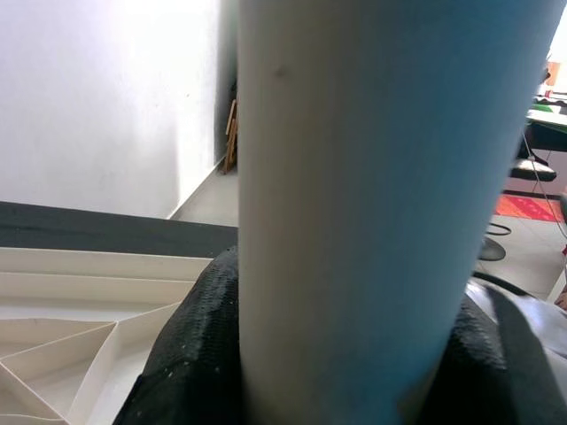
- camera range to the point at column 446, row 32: 0.04 meters
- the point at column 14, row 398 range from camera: 0.27 meters
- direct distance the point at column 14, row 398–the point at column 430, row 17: 0.36 meters
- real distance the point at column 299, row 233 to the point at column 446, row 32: 0.03 meters
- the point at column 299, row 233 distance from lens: 0.06 meters
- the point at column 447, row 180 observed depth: 0.05 meters
